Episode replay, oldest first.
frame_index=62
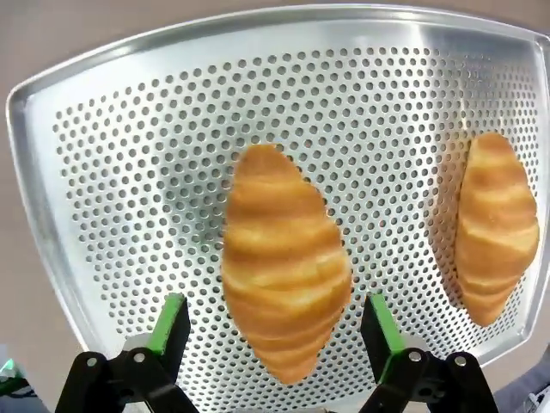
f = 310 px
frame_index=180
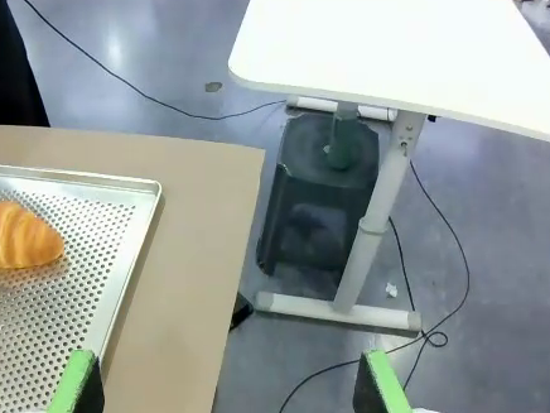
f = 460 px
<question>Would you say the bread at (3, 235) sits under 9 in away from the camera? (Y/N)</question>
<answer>N</answer>
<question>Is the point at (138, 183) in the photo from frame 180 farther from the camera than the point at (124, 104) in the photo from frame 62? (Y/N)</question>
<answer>Y</answer>
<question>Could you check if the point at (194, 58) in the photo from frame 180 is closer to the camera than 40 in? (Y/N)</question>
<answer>N</answer>
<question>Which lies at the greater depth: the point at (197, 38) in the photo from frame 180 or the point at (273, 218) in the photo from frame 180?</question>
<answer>The point at (197, 38) in the photo from frame 180</answer>
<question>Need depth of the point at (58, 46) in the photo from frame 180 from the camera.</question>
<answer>91.7 in</answer>
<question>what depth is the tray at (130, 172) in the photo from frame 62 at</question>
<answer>6.3 in</answer>
